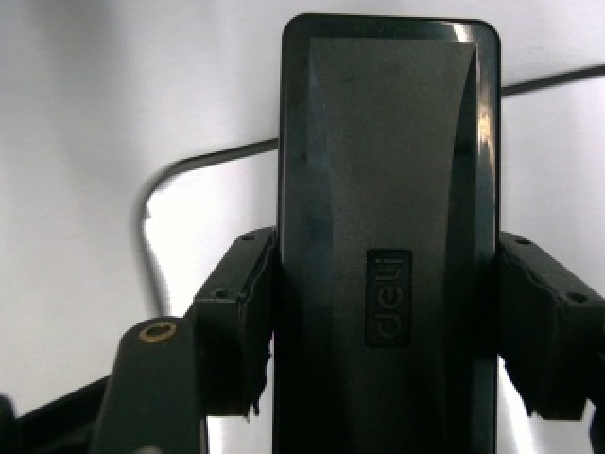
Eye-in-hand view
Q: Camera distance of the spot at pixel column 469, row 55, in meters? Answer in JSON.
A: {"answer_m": 0.076}
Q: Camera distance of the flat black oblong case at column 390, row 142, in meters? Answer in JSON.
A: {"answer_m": 0.077}
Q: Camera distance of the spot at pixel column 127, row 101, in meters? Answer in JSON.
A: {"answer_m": 0.122}
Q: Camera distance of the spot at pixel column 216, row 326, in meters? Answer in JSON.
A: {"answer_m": 0.066}
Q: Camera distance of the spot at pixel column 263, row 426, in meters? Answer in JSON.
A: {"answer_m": 0.103}
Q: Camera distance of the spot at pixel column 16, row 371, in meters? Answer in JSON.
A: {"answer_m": 0.121}
